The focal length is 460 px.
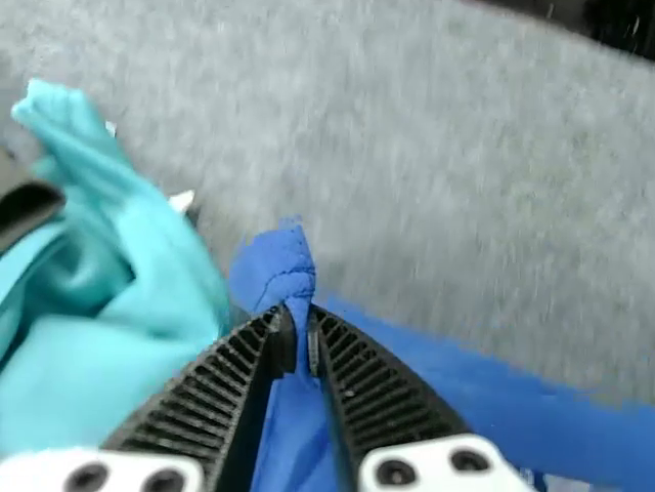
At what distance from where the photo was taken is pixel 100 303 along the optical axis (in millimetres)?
192

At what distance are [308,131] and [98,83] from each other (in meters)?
0.123

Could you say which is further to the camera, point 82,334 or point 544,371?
point 544,371

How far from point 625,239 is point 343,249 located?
0.152 m

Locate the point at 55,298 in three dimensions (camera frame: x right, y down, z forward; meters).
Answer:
(-0.102, 0.023, 0.183)

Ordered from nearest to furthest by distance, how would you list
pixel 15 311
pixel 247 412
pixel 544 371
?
pixel 247 412, pixel 15 311, pixel 544 371

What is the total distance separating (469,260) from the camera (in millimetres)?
252

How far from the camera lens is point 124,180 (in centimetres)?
20.6

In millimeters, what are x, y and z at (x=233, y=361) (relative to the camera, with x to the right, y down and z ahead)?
(-19, 28, 107)

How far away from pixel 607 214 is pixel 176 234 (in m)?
0.224

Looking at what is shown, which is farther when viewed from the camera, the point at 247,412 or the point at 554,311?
the point at 554,311

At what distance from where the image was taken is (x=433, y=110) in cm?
26.8

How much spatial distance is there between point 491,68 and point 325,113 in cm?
10.1

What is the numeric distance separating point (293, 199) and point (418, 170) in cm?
7.2

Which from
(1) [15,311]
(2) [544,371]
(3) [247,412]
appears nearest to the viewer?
(3) [247,412]

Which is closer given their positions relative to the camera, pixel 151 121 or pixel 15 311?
pixel 15 311

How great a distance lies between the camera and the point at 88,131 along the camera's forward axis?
222 millimetres

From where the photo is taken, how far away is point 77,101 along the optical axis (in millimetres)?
225

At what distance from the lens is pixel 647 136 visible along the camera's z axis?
264 millimetres

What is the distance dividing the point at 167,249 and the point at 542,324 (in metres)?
0.189

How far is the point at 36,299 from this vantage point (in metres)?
0.180

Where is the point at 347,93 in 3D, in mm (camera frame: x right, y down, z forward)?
(18, -84, 269)

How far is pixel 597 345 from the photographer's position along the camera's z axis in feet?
0.784
